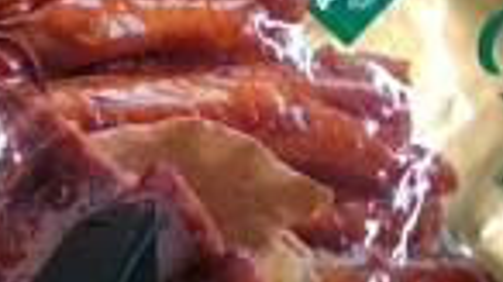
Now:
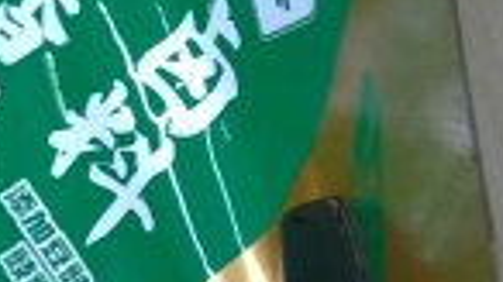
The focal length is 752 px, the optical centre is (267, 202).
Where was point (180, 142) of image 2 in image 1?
out of view
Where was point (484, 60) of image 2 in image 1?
out of view
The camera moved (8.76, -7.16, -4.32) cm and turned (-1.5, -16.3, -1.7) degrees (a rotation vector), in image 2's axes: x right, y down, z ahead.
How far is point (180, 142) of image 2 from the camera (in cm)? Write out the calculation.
In image 1: out of view, so can't triangulate
Depth by eye ≈ 16.0 cm
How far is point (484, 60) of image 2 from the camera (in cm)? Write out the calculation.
In image 1: out of view, so can't triangulate
Depth by eye ≈ 15.5 cm
